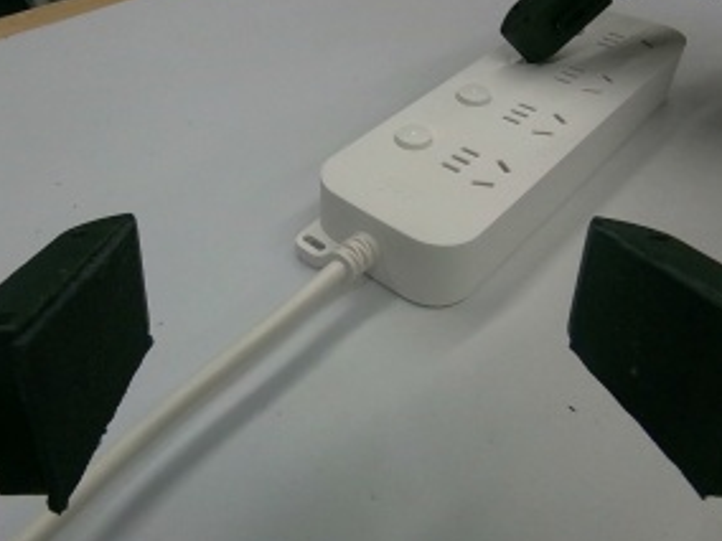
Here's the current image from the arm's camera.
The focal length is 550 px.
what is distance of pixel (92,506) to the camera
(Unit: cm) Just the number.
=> 15.1
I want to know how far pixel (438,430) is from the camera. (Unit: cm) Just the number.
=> 16.9
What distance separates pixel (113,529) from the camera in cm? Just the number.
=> 14.6
